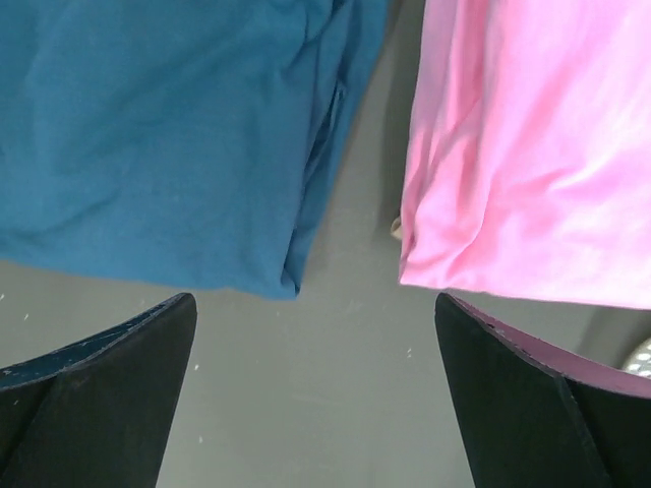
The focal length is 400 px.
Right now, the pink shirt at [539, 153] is 0.149 metres from the gripper tips.
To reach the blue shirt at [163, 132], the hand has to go left.
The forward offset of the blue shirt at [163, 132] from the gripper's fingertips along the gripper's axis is 0.117 metres.
